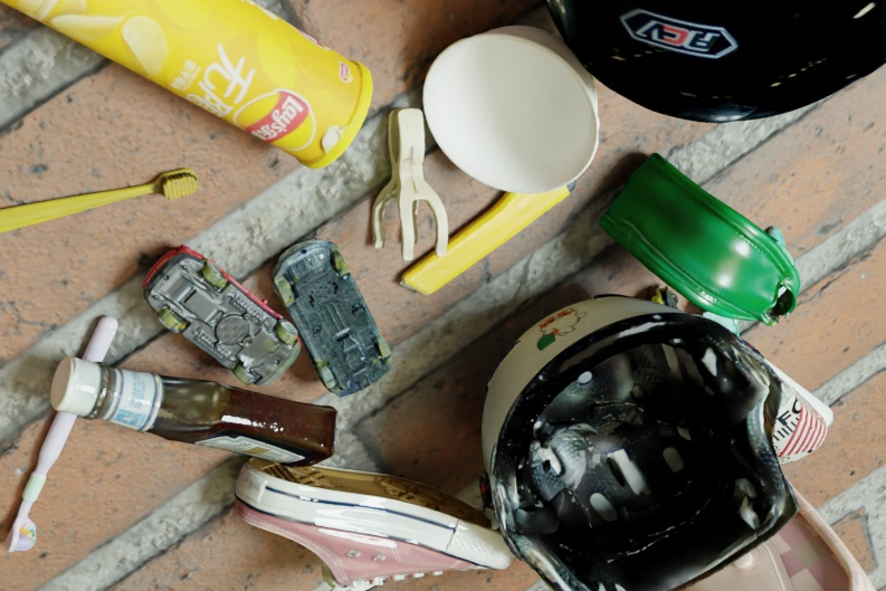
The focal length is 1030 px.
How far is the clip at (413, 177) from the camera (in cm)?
68.5
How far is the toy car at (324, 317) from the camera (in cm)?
72.6
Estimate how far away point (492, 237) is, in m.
0.741
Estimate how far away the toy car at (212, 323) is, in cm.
68.7
